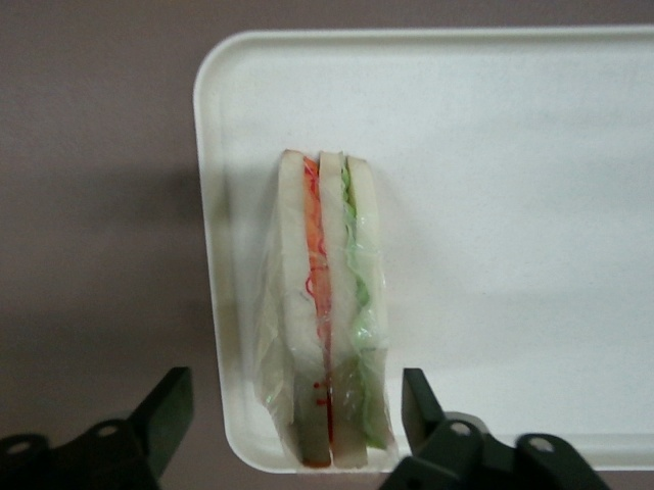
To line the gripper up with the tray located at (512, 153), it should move eleven centimetres right and ten centimetres up.
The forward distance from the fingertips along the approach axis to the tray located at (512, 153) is seven centimetres.
